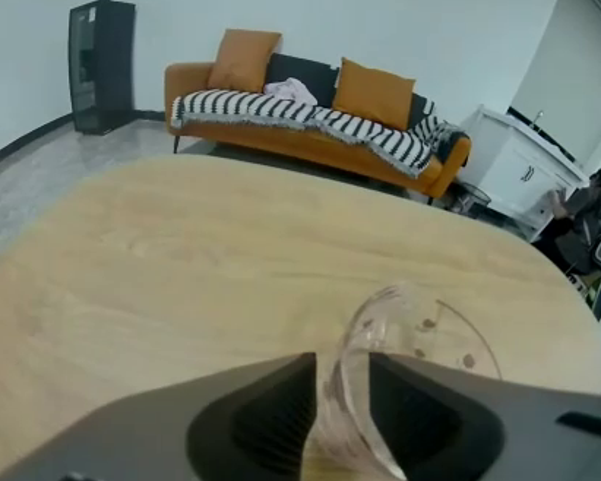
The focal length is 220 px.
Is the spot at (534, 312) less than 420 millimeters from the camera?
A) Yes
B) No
A

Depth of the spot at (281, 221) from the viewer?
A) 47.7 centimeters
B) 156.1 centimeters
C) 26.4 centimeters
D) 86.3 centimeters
C

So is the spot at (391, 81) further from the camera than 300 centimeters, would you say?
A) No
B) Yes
A

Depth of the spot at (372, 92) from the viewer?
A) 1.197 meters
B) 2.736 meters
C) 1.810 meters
A

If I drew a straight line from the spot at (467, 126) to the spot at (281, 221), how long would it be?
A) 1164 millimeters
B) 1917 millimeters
B

